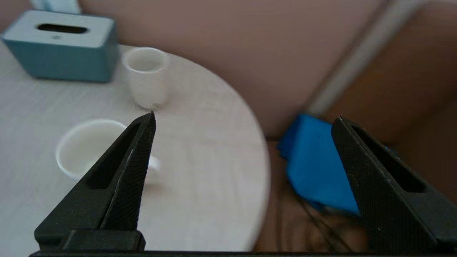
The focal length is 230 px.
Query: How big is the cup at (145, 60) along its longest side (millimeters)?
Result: Approximately 114 mm.
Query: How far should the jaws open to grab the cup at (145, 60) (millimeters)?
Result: I'd say 63 mm.
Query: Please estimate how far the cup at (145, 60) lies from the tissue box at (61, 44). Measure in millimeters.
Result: 143 mm or so.
